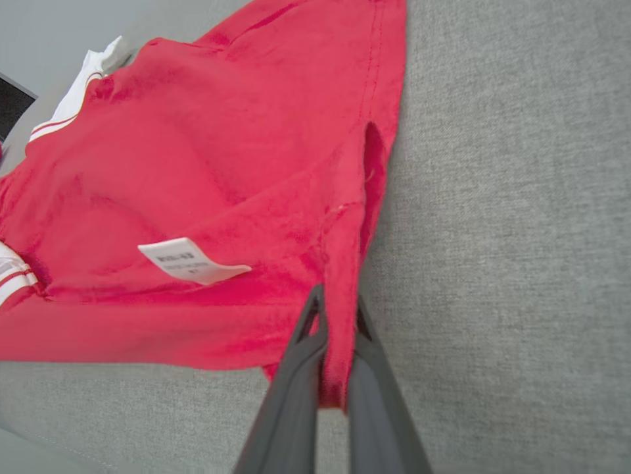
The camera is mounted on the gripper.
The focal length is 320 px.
**Who's farther from the camera here, pixel (257, 374) or pixel (158, 205)?**
pixel (158, 205)

**Locate a label and estimate the distance from the camera (meters).**
(192, 263), 0.150 meters

**Find the distance between pixel (198, 288) and the camera.**
0.161 meters

